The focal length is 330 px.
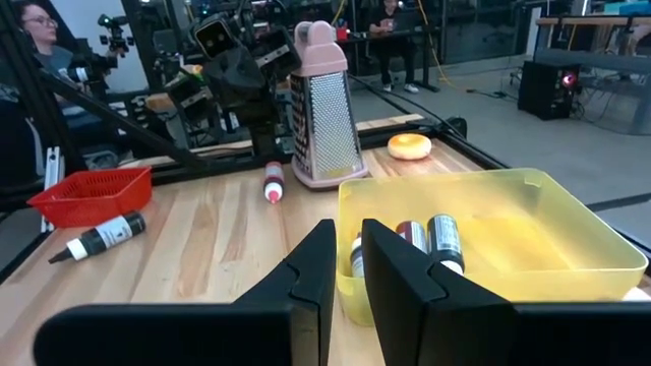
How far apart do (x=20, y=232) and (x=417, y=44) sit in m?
4.386

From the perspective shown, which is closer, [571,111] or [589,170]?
[589,170]

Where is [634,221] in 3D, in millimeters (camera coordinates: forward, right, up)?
(1652, 1550, -187)

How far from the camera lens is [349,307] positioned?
0.314 metres

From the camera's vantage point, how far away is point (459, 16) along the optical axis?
13.742 feet

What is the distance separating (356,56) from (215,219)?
421.9 cm

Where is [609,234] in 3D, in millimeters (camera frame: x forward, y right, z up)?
(311, 269, -48)

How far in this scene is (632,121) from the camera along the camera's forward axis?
2.702 meters

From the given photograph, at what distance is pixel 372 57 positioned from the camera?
433.0 cm

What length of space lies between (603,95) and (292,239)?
11.820ft

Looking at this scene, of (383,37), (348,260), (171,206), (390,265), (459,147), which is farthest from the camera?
(383,37)

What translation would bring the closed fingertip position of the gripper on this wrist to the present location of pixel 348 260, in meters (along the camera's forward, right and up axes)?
(0.281, 0.017, -0.071)

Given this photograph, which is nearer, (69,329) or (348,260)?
(69,329)

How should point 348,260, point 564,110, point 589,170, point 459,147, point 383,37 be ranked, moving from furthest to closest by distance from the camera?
point 383,37 → point 564,110 → point 589,170 → point 459,147 → point 348,260

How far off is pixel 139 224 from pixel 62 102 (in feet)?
0.938

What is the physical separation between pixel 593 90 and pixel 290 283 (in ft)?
12.566

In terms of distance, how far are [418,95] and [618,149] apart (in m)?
2.235

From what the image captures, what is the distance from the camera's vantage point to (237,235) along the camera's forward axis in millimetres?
474

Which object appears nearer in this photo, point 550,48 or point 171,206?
point 171,206

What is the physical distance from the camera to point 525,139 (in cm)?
267.9

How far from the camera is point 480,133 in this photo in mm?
2894

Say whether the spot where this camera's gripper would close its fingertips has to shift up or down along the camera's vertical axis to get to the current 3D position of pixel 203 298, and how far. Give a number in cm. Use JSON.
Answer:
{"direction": "down", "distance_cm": 10.9}

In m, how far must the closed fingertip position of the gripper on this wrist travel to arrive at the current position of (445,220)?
0.315

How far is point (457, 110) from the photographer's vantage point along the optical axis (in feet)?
11.609

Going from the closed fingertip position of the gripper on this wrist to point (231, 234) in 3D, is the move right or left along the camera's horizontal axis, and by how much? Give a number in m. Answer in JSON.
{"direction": "left", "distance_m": 0.145}

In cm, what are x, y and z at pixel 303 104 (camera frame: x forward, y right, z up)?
(50.5, -3.2, 12.1)

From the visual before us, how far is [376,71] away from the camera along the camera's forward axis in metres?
4.421
